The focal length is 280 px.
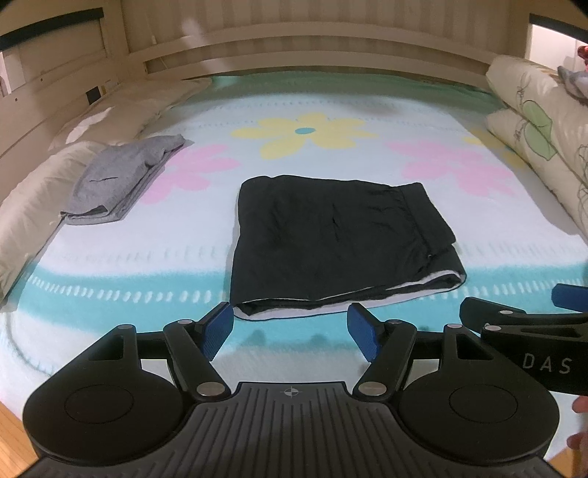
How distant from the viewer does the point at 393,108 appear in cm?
68.7

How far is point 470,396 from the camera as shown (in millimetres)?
53

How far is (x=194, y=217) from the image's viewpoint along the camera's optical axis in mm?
400

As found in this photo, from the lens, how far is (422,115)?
0.660m

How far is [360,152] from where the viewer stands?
1.661ft

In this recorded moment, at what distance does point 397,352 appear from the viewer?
79mm

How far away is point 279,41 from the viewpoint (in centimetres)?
88.5

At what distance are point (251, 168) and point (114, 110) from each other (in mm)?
668

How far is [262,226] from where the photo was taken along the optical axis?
351mm

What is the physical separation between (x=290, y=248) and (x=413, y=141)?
416 mm

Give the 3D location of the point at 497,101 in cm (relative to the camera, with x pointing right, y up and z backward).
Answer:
(87.9, 65.8, -83.3)

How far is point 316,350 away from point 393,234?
187 mm

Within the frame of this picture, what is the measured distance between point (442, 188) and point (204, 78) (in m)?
1.060

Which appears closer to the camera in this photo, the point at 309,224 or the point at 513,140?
the point at 309,224

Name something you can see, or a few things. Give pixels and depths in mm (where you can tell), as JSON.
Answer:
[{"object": "pale pillow", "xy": [33, 191]}, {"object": "flowered blanket", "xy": [301, 136], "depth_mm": 559}]

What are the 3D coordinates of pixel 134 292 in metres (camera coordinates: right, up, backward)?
(-0.214, -0.055, -0.309)

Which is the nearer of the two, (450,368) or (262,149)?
(450,368)

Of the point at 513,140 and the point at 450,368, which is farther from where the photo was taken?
the point at 513,140
